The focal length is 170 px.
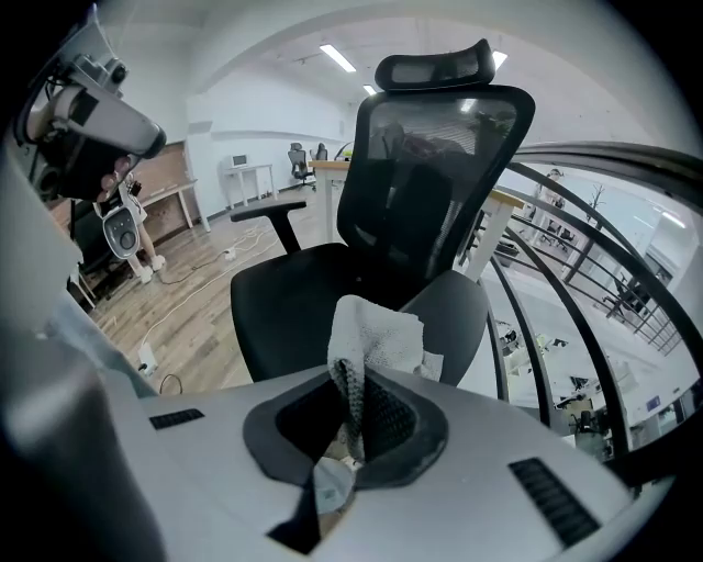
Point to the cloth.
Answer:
(374, 335)

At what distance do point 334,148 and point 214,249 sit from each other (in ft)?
16.791

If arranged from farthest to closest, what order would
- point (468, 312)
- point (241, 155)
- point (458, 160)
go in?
1. point (241, 155)
2. point (458, 160)
3. point (468, 312)

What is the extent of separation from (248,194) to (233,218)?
3.494 meters

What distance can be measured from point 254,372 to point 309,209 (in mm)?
2716

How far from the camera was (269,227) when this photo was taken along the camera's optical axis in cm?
191.0

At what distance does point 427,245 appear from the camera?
0.384 m

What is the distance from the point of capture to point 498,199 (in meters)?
0.389

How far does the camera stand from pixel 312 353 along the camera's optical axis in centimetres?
31.5

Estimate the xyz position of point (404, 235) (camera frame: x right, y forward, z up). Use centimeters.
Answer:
(14.0, 42.8, 13.3)

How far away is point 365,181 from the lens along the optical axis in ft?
1.554

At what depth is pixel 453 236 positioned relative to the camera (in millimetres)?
329

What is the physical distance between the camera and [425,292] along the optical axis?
0.191 meters

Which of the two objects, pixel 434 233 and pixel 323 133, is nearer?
pixel 434 233

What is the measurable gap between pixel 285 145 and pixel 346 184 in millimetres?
4182

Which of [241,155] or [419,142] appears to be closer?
[419,142]

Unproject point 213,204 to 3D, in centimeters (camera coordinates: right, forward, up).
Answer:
(-241.1, 219.4, 138.0)

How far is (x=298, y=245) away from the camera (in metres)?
0.610
